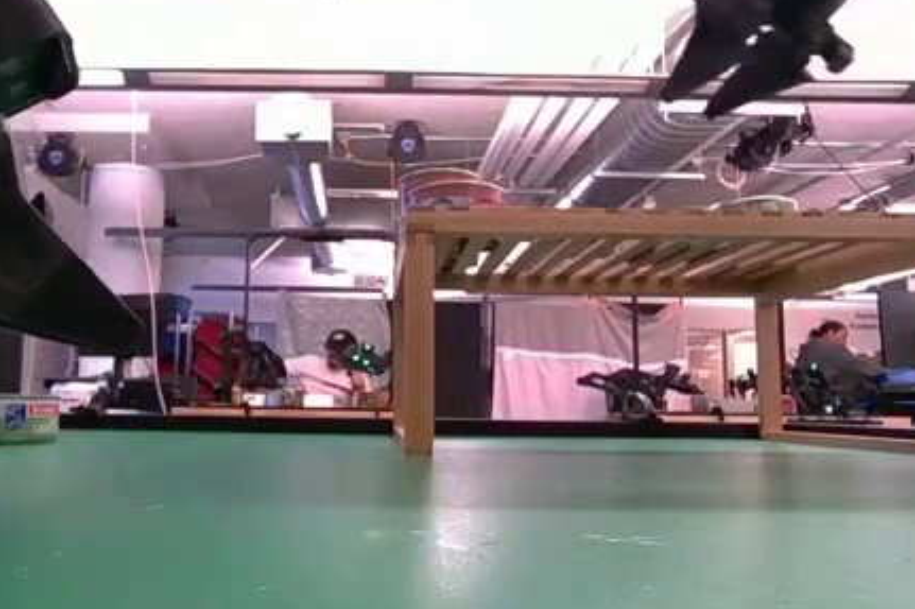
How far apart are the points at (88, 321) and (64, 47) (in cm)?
10.6
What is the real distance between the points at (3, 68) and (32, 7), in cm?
2.5
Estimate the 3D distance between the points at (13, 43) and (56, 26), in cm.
1.6
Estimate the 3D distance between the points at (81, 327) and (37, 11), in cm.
11.0
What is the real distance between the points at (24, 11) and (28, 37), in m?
0.009
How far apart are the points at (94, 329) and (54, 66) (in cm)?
10.9
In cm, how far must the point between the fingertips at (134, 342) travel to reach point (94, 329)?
2.7
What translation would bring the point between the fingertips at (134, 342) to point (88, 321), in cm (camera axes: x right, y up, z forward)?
-0.6, 0.7, -2.7
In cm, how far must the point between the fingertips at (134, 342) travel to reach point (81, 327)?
3.0
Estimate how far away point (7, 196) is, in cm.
21.4
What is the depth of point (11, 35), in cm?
23.3
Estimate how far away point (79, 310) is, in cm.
22.8
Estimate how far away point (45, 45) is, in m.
0.248
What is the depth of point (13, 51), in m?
0.239
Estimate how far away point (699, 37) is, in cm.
50.4
